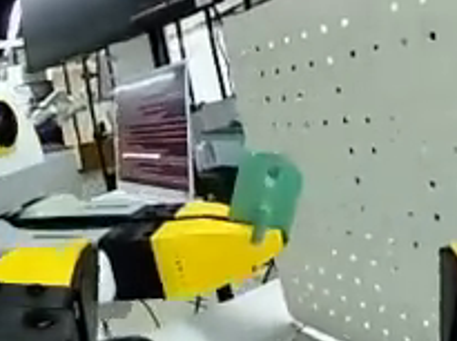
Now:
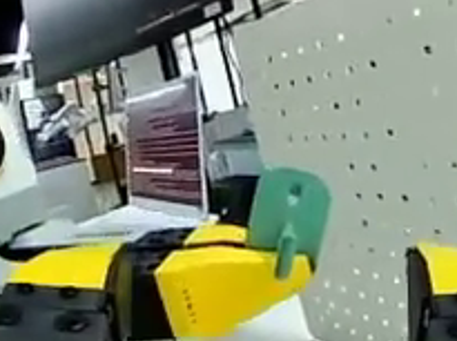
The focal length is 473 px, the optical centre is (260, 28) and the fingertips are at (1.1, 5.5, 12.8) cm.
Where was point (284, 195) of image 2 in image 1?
[262, 177]
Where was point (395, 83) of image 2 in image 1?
[379, 73]
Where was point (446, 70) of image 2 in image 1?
[430, 60]
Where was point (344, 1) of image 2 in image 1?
out of view
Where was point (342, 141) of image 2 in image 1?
[325, 127]
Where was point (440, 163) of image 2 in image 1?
[426, 149]
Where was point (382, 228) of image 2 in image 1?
[372, 213]
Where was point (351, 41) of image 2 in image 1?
[338, 31]
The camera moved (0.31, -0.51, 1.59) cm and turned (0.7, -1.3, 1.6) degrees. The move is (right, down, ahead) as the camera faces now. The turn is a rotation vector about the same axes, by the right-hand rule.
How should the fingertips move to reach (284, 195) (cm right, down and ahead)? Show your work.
Match in image 1: (262, 177)
Lens distortion: too large to triangulate
Depth ≈ 14.6 cm
Right of the camera ≈ 0.8 cm
Down from the camera ≈ 5.4 cm
Offset = (right, down, depth) - fingertips = (0.8, 5.4, 14.6) - (1.1, 5.5, 12.8) = (-0.3, -0.1, 1.8) cm
Is that point where the fingertips would close? no
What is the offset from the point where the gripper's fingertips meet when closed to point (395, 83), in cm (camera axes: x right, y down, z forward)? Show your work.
Match in image 1: (379, 73)
Lens distortion: small
Without the rotation = (379, 73) rotated by (-0.7, 1.3, -1.6) degrees = (392, 76)
Shift in y = 76 - 83 = -7 px, too small to triangulate
Depth ≈ 31.9 cm
Right of the camera ≈ 9.4 cm
Down from the camera ≈ 3.9 cm
Offset = (right, down, depth) - fingertips = (9.4, 3.9, 31.9) - (1.1, 5.5, 12.8) = (8.3, -1.6, 19.1) cm
Is that point where the fingertips would close? no
